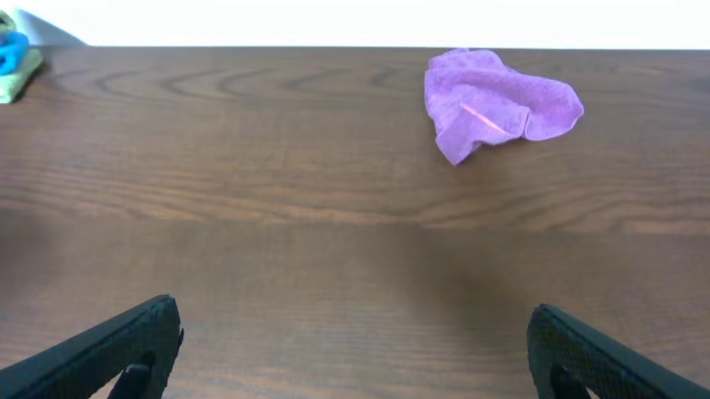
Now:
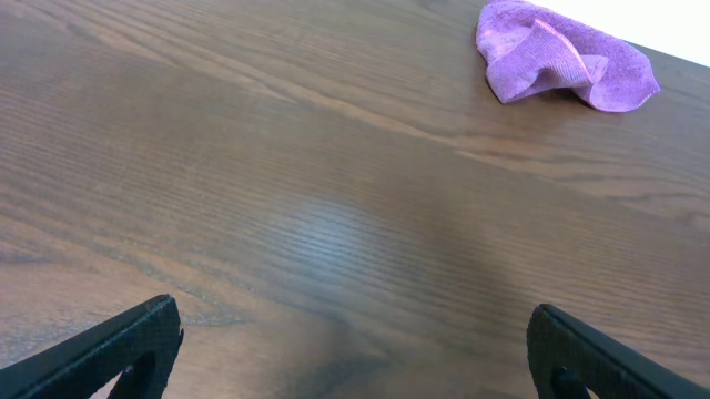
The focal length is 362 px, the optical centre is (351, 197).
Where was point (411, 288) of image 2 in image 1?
[405, 352]
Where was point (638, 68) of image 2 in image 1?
[563, 96]
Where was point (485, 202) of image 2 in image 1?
[450, 264]
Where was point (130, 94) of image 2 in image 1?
[184, 256]
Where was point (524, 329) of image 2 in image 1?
[489, 361]
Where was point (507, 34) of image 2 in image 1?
[448, 97]
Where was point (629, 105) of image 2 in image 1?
[563, 128]
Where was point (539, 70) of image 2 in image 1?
[472, 143]
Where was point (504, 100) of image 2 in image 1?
[454, 164]
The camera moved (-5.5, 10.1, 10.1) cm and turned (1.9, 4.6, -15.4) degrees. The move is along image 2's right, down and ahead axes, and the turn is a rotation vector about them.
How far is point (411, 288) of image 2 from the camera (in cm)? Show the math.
Same point in image 1: (405, 352)
Lens distortion: small
With the camera's turn undone = (405, 352) rotated by (-1.9, -4.6, 15.4) degrees = (331, 371)
Parallax in y = 371 - 288 = 83 px
Pixels from centre = 371 - 197 = 174 px
Depth = (focal length · move down - pixels from centre · move ahead) / parallax = (362 · 10.1 - 174 · 10.1) / 83 = (3656.2 - 1757.4) / 83 = 1898.8 / 83 = 22.9 cm
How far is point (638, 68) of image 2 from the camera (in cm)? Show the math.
Same point in image 1: (563, 96)
Lens distortion: small
With the camera's turn undone = (563, 96) rotated by (-1.9, -4.6, 15.4) degrees = (541, 166)
Parallax in y = 166 - 68 = 98 px
Pixels from centre = 166 - 197 = -31 px
Depth = (focal length · move down - pixels from centre · move ahead) / parallax = (362 · 10.1 - (-31) · 10.1) / 98 = (3656.2 - (-313.1)) / 98 = 3969.3 / 98 = 40.5 cm
